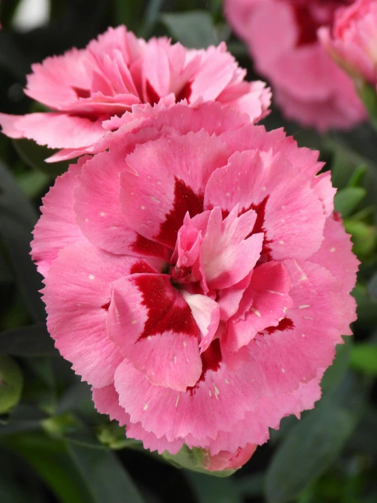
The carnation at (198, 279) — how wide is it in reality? 4.5 centimeters
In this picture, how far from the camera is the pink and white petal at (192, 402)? The depth is 11.8 centimeters.
